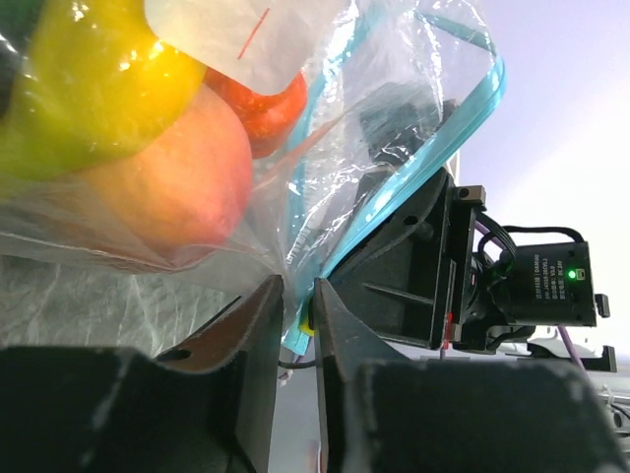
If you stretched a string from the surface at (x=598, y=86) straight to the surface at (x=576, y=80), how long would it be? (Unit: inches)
approximately 1.4 inches

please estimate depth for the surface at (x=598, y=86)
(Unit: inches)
approximately 24.5 inches

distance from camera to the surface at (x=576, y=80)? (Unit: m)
approximately 0.627 meters

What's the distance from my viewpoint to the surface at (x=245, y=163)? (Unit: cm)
approximately 13.9 centimeters

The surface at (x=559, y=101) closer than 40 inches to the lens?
yes

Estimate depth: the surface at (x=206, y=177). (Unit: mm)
approximately 126 millimeters

